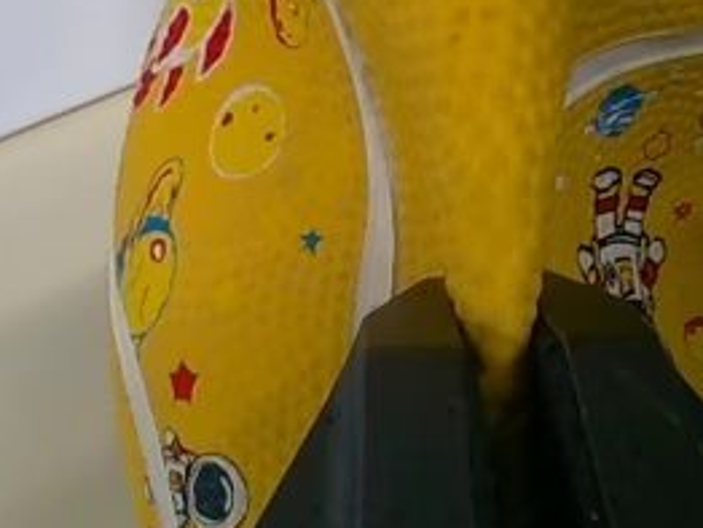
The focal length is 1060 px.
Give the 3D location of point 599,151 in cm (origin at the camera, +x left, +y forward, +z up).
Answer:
(-3.0, 12.9, 1.4)

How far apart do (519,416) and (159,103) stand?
75mm

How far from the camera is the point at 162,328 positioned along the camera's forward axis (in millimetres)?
128

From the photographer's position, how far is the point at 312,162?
4.44 inches

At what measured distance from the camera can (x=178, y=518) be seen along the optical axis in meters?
0.126

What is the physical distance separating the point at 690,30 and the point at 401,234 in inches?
1.99

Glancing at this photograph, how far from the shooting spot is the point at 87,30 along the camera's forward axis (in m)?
0.362

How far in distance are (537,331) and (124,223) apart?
0.076 metres

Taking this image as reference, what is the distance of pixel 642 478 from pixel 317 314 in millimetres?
50

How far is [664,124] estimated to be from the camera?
13.2cm

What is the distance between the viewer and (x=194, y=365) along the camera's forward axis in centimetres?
12.4

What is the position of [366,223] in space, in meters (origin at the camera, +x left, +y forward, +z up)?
(-0.001, 0.104, 0.004)

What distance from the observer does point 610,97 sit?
12.4 cm

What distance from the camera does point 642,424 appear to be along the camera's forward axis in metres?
0.070

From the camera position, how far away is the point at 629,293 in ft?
0.452

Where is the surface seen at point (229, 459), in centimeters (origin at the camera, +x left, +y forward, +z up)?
(1.3, 11.9, -2.2)
